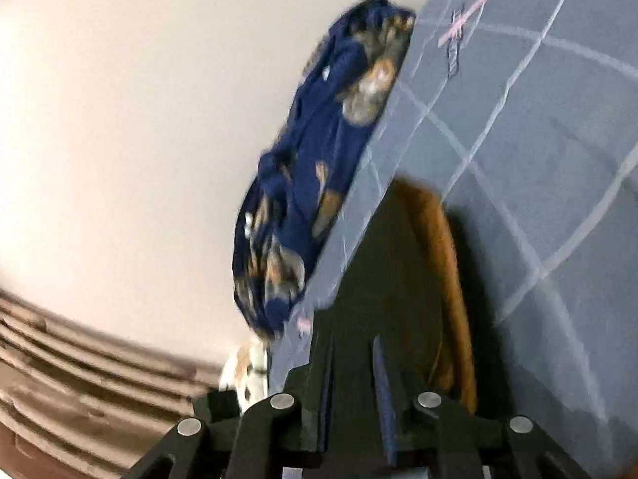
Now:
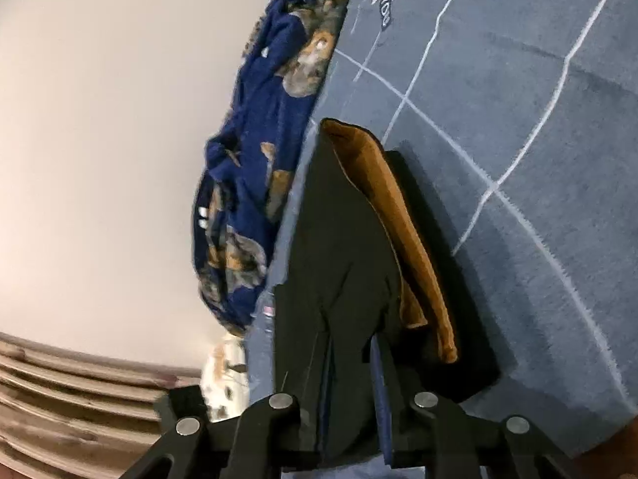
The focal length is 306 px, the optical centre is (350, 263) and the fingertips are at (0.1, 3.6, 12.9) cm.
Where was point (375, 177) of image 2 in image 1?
[434, 237]
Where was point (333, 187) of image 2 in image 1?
[394, 239]
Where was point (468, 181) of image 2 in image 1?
[518, 261]
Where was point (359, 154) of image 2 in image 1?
[422, 213]
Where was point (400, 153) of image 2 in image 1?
[458, 216]
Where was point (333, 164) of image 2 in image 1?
[400, 224]
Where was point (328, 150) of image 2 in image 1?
[396, 209]
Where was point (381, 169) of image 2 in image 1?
[441, 232]
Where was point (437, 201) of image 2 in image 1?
[487, 271]
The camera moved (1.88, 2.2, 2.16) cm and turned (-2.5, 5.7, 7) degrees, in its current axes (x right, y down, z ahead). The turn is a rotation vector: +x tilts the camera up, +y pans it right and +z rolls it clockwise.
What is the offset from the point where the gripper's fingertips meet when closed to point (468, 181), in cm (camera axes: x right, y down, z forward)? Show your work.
In image 1: (518, 261)
Lens distortion: too large to triangulate
Depth by eye ≈ 14.1 cm
Right of the camera ≈ 5.9 cm
Down from the camera ≈ -4.1 cm
Offset = (right, down, depth) - fingertips = (5.9, -4.1, 14.1) - (0.1, 3.6, 12.9) = (5.8, -7.7, 1.2) cm
Would closing now pinch that exact spot? no
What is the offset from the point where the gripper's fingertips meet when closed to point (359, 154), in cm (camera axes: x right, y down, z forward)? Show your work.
In image 1: (422, 213)
Lens distortion: too large to triangulate
Depth by eye ≈ 18.4 cm
Right of the camera ≈ 0.6 cm
Down from the camera ≈ -6.8 cm
Offset = (right, down, depth) - fingertips = (0.6, -6.8, 18.4) - (0.1, 3.6, 12.9) = (0.5, -10.4, 5.5) cm
Would closing now pinch that exact spot? no
